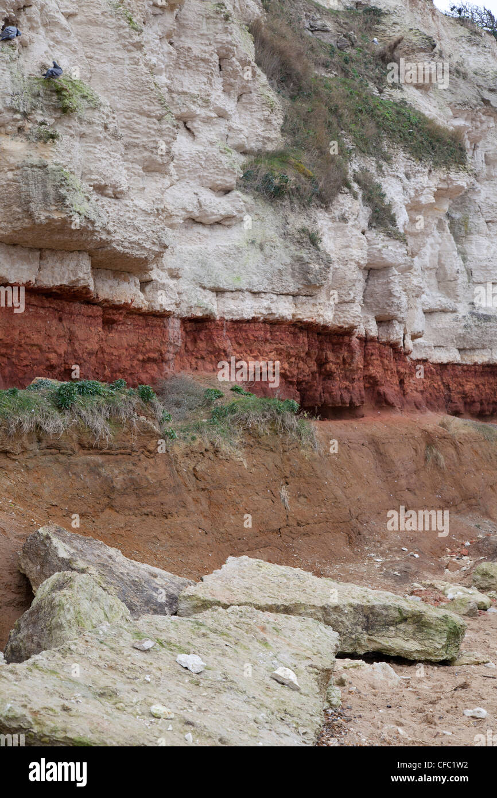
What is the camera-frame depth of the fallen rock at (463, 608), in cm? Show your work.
Edge pixels: (449, 607), (477, 607)
True size across the line of sight ≈ 33.9 cm
Size in pixels = 477 - 449 = 28 px
Focal length ≈ 700 px
Distance from the camera = focal length · true size / size in pixels = 700 · 33.9 / 28 = 847.5 cm
